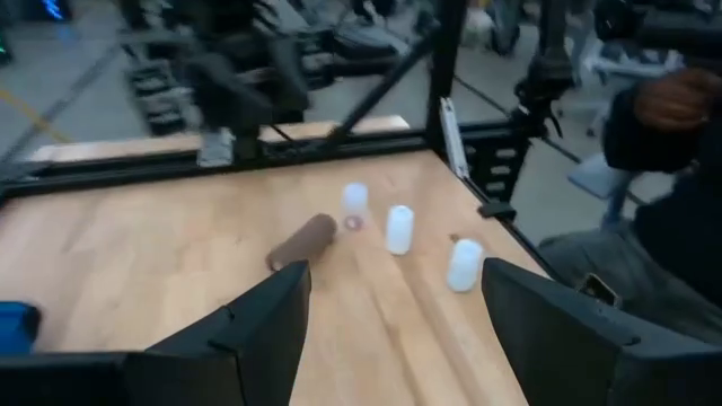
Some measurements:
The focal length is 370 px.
[request] How much distance separates the camera from the point at (x=32, y=120)? Answer in a sentence.
[reply] The point at (x=32, y=120) sits 278.2 centimetres from the camera.
[request] Order the point at (x=78, y=56) and the point at (x=132, y=221) by distance to the camera: which is closest? Answer in a sentence.
[reply] Of the point at (x=78, y=56) and the point at (x=132, y=221), the shallower in depth is the point at (x=132, y=221).
[request] So how far away from us is the point at (x=572, y=120) in this picture? Answer in a sentence.
[reply] The distance between the lens and the point at (x=572, y=120) is 303.8 centimetres.
[request] Not the pixel distance, the real one: how far is the point at (x=78, y=56) from the point at (x=572, y=120)? Answer in a sentence.
[reply] The point at (x=572, y=120) lies at a distance from the point at (x=78, y=56) of about 523.2 centimetres.
[request] Please report the distance between the lens and the point at (x=565, y=82). Answer in a sentence.
[reply] Along the camera's viewing axis, the point at (x=565, y=82) is 74.5 centimetres out.
[request] What distance separates the point at (x=439, y=49) from the camera? Answer in a sentence.
[reply] The camera sees the point at (x=439, y=49) at a depth of 63.4 centimetres.
